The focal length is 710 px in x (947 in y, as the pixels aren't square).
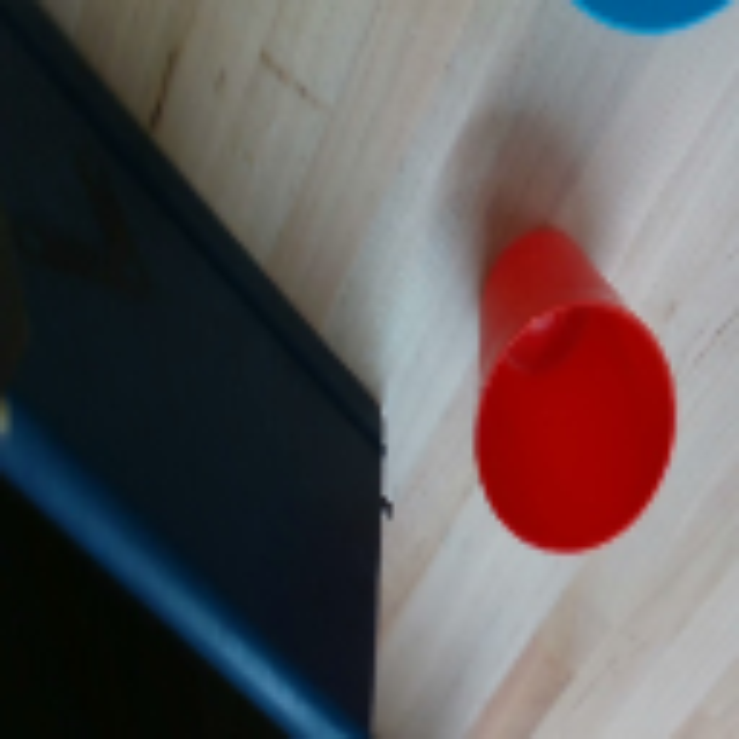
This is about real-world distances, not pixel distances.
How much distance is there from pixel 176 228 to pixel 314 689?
6.01 inches

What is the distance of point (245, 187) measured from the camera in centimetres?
32.2

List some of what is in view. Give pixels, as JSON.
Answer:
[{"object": "dark flat panel", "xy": [176, 464]}]

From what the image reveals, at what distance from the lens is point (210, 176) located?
320 mm

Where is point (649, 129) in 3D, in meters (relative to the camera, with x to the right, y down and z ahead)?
(0.119, -0.076, 0.306)

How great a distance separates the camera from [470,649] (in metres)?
0.403

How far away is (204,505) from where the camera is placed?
0.668 ft

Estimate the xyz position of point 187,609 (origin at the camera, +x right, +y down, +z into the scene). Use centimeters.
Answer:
(-4.8, 4.7, 18.6)

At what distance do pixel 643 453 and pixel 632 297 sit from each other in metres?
0.094

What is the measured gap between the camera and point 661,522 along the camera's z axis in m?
0.371

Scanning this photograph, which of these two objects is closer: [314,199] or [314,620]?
[314,620]

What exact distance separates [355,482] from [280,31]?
0.474 ft

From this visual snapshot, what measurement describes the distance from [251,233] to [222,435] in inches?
4.57

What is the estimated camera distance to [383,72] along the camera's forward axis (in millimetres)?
303

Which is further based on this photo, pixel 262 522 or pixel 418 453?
pixel 418 453

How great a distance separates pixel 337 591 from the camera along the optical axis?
0.761 ft

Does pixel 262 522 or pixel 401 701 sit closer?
pixel 262 522

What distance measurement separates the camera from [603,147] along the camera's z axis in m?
0.308
